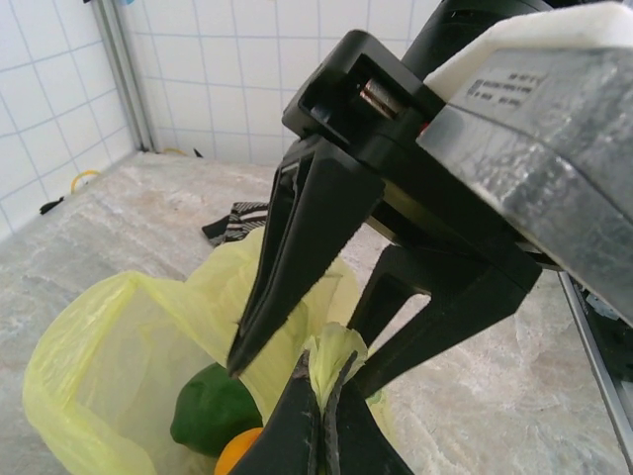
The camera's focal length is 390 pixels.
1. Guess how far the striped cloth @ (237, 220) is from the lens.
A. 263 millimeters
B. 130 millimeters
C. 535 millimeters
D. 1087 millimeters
C. 535 millimeters
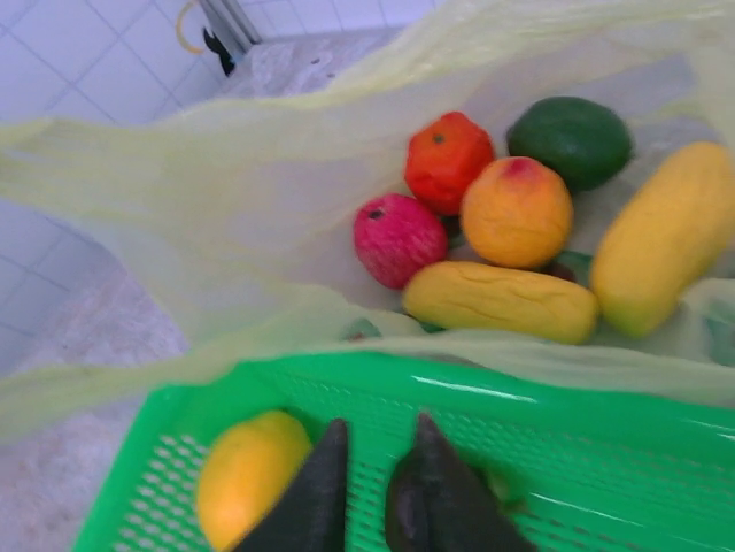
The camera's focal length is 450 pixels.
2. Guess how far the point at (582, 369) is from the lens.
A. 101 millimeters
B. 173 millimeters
B. 173 millimeters
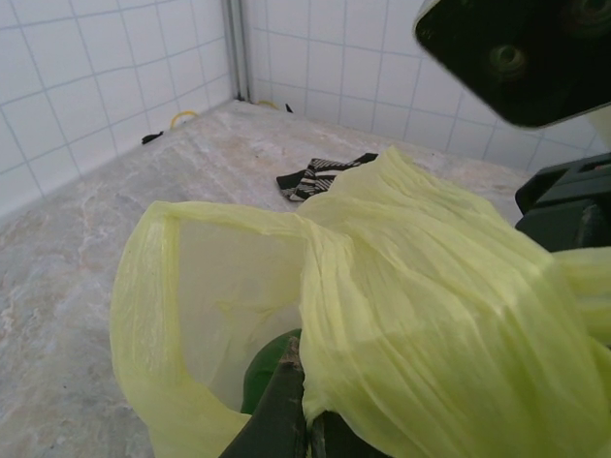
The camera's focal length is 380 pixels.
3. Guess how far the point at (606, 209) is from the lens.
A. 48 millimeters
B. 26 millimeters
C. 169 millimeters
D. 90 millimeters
D. 90 millimeters
